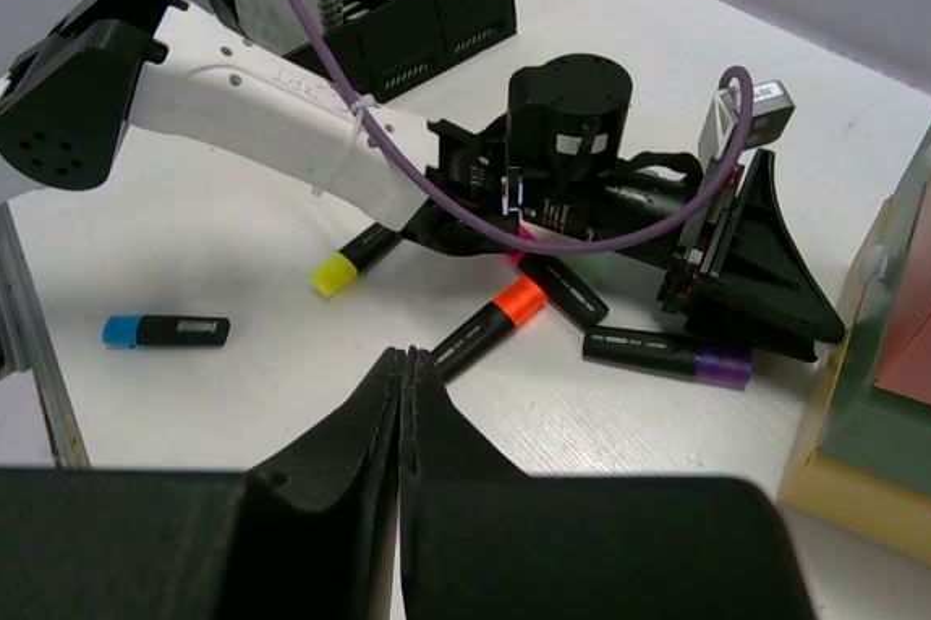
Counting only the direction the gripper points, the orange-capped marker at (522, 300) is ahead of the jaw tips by 20.3 cm.
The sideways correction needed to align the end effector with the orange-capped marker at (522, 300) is 6.8 cm to the right.
